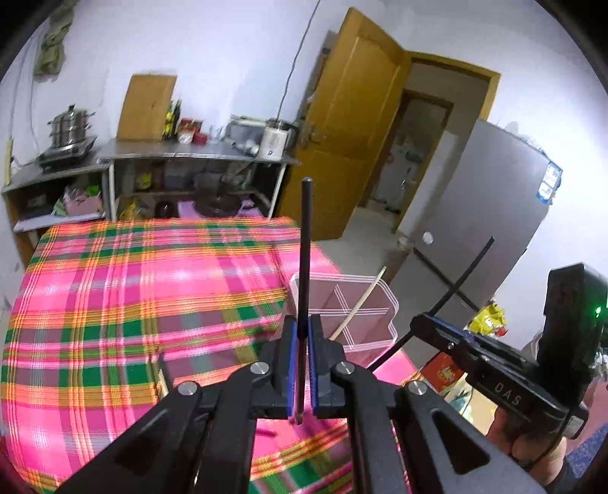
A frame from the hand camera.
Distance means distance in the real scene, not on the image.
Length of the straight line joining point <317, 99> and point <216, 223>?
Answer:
45.9 inches.
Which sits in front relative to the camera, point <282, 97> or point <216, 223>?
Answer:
Point <216, 223>.
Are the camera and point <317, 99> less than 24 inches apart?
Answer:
Nope.
